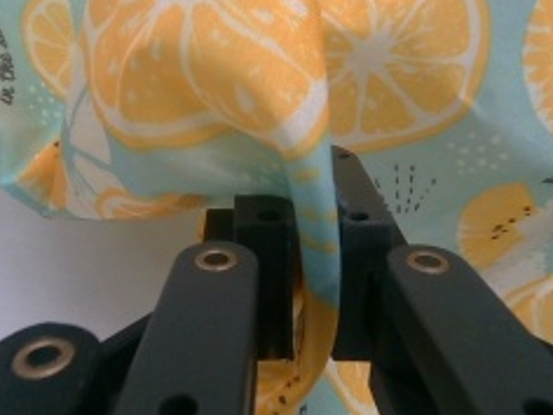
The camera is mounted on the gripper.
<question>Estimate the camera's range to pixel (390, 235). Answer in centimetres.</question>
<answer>Roughly 8.6 cm</answer>
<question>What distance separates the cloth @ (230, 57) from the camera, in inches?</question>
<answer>Roughly 3.1 in</answer>
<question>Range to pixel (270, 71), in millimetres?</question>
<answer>Roughly 78 mm</answer>
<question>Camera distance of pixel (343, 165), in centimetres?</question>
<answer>Roughly 10.8 cm</answer>
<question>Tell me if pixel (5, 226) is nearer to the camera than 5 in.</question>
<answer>Nope</answer>
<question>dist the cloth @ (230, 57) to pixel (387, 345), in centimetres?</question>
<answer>Roughly 5.0 cm</answer>
